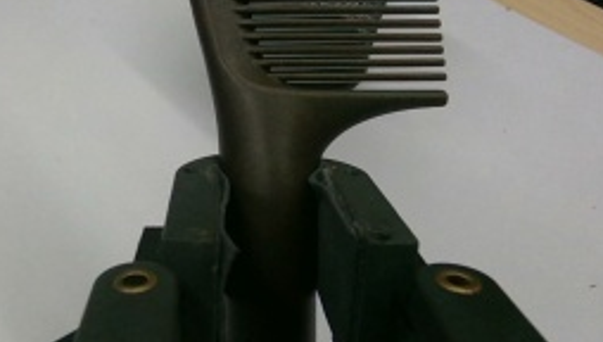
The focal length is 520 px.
Tell me how far into the scene the dark comb at (316,39) sits, measured from the camera. (in millimetres) A rough figure will do.
Approx. 96 millimetres.
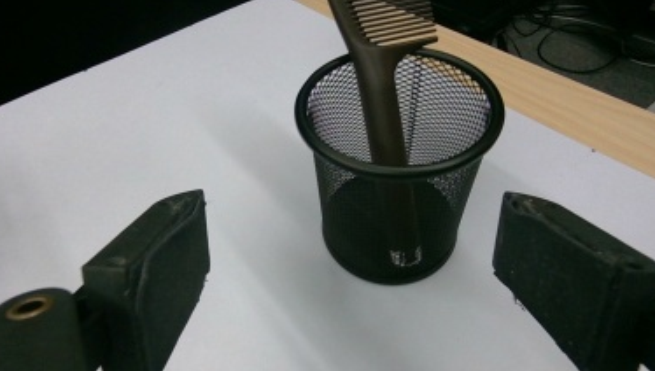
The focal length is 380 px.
Tell me how far into the scene the point at (142,328) sits, measured from the camera. (in millimetres) A rough figure will do.
Approx. 63 millimetres.
